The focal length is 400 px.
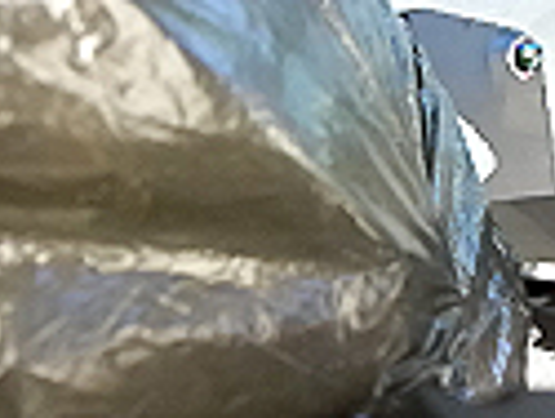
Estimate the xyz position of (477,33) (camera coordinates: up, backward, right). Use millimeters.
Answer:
(238, -538, 271)

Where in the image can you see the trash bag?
[170,277]

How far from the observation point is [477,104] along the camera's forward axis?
0.531 m

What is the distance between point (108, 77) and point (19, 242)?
0.039 metres

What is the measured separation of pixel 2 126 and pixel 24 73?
1.2cm

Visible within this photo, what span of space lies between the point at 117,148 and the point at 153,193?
14 millimetres

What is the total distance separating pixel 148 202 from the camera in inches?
3.95

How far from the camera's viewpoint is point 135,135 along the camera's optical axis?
0.092 meters

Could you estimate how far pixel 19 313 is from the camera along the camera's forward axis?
82 millimetres

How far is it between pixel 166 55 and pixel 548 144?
620mm

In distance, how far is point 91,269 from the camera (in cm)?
8.8

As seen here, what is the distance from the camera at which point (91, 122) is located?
3.50 inches

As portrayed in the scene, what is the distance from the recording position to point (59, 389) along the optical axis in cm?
8.2

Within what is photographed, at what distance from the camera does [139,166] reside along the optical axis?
9.5 cm

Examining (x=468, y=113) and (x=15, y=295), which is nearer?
(x=15, y=295)

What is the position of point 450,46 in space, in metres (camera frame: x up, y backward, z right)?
(0.215, -0.527, 0.229)

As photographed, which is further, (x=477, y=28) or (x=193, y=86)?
(x=477, y=28)
